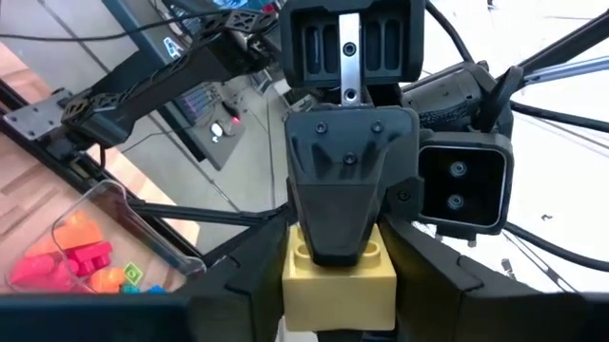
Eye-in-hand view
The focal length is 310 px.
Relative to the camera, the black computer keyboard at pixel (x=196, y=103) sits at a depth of 41in.
